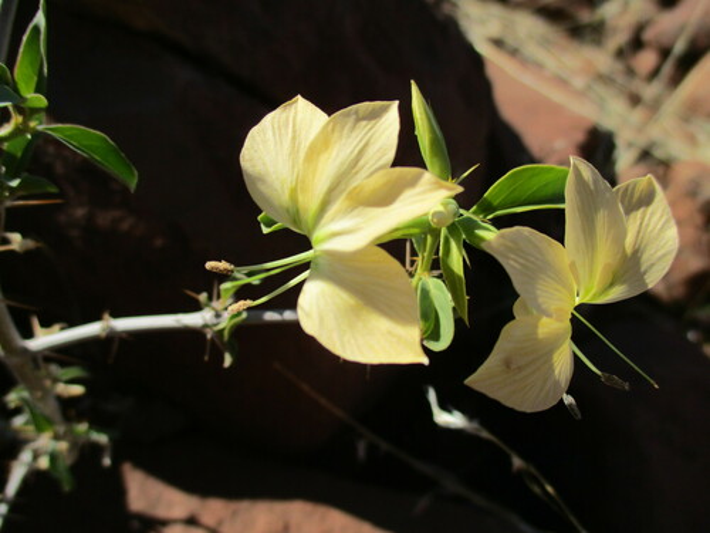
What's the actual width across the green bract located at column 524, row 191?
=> Roughly 0.7 centimeters.
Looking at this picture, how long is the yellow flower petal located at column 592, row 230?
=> 2.0 centimeters end to end.
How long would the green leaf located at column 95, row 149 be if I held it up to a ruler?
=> Maybe 1.9 centimeters.
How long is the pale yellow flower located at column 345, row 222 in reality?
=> It's 3.9 centimeters long.
